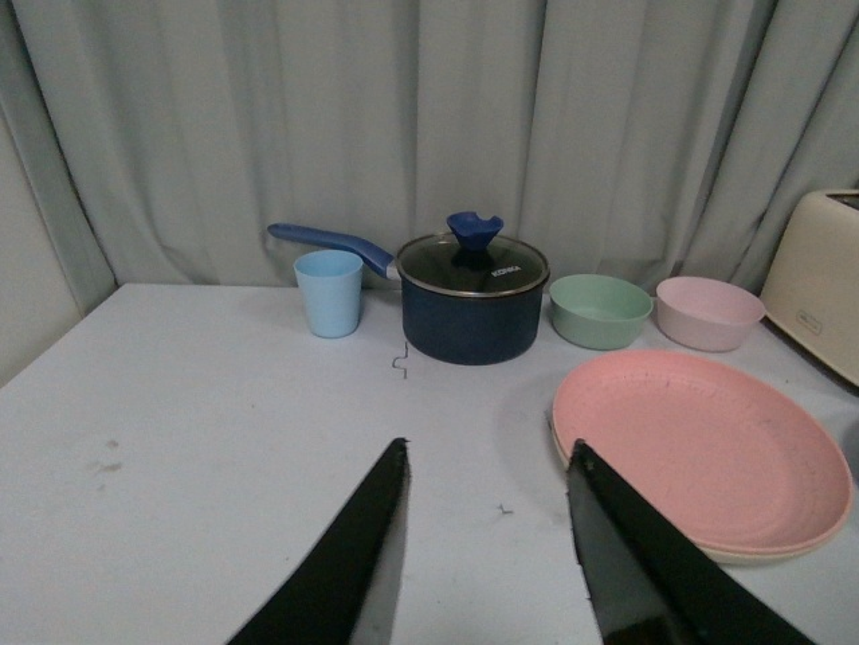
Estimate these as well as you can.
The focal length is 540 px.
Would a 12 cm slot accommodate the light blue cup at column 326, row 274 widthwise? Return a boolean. True
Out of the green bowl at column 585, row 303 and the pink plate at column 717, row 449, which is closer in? The pink plate sits closer.
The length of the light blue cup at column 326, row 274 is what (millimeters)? I'd guess 102 mm.
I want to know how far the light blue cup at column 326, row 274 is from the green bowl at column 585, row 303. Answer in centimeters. Somewhere around 32.4 cm.
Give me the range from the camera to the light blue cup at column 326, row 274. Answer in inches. Looks like 24.8 in.
